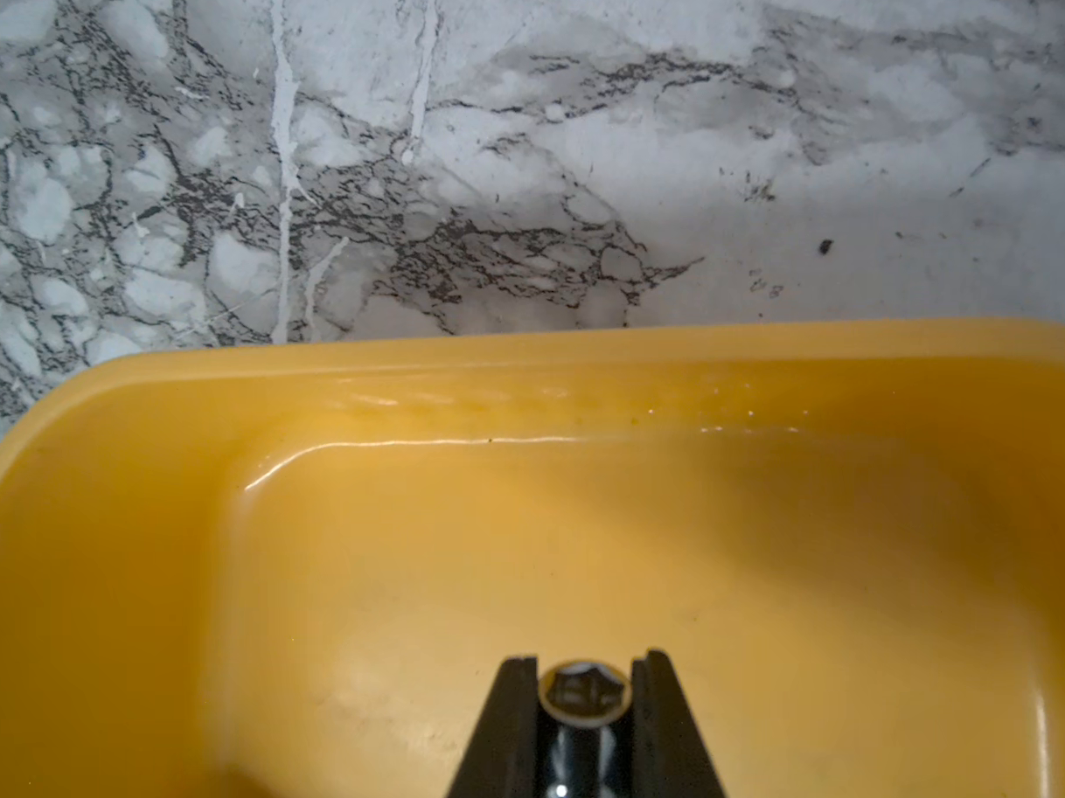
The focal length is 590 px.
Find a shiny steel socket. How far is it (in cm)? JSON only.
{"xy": [585, 693], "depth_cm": 7.7}
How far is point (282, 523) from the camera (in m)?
0.170
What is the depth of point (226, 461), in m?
0.164
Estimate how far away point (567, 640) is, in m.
0.155
